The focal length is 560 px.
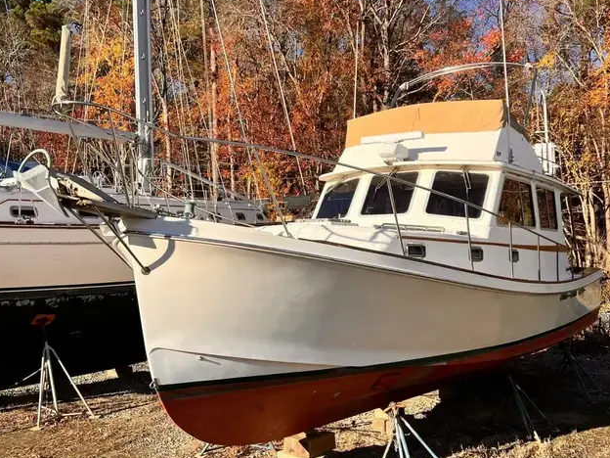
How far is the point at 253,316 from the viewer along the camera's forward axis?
4.22 metres

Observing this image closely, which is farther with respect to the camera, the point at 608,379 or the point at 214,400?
the point at 608,379

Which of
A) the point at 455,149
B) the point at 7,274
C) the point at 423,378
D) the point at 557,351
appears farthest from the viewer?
the point at 557,351

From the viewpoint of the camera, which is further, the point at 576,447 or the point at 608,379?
the point at 608,379

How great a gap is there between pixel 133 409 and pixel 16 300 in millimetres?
2161

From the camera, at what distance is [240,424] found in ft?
14.7

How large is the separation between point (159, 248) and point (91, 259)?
4.62 meters

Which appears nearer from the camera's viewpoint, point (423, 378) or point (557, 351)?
point (423, 378)

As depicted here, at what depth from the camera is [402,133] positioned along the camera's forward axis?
6.34 metres

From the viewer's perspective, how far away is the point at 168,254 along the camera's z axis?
4.11m

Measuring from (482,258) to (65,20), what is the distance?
26549 millimetres

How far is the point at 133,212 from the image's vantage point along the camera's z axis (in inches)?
159

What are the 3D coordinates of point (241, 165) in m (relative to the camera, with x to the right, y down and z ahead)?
(-2.07, -2.07, 18.54)

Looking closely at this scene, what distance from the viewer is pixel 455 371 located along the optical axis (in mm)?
5363

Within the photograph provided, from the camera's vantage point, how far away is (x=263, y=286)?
165 inches

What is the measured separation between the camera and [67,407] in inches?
286

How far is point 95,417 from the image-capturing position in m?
6.78

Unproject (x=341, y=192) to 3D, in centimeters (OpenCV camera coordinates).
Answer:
(43, -43, 656)

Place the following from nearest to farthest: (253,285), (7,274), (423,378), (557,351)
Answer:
(253,285) < (423,378) < (7,274) < (557,351)

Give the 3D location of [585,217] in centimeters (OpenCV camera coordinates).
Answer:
(773, -31, 1562)

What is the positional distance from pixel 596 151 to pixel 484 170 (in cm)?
1113

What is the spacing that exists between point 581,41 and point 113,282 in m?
14.7

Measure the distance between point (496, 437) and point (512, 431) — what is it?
0.37m
